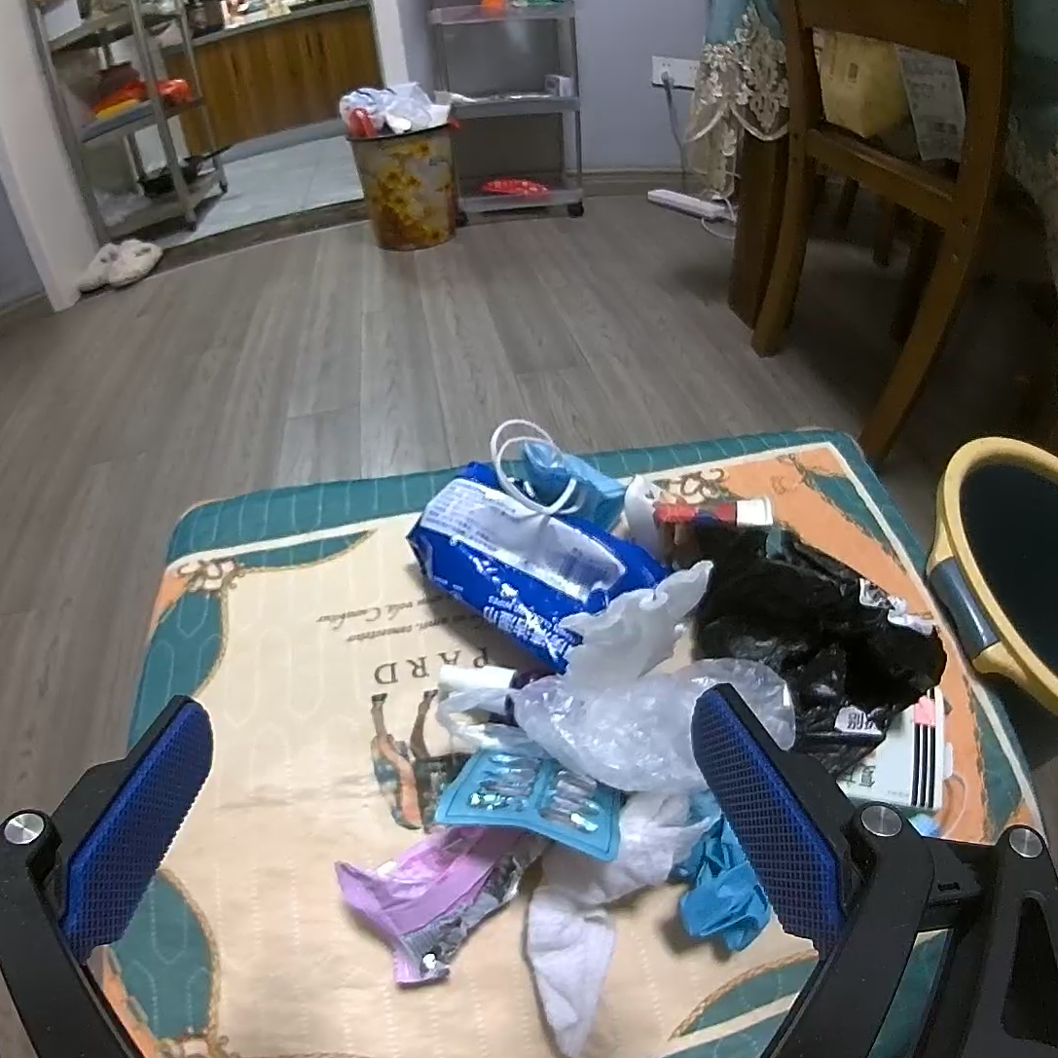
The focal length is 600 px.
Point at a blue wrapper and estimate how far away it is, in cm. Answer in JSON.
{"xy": [527, 570], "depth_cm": 30.6}
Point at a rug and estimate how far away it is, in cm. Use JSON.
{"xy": [294, 615], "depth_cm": 34.2}
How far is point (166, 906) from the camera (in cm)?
22.5
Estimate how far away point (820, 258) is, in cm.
115.7
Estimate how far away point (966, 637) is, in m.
0.26
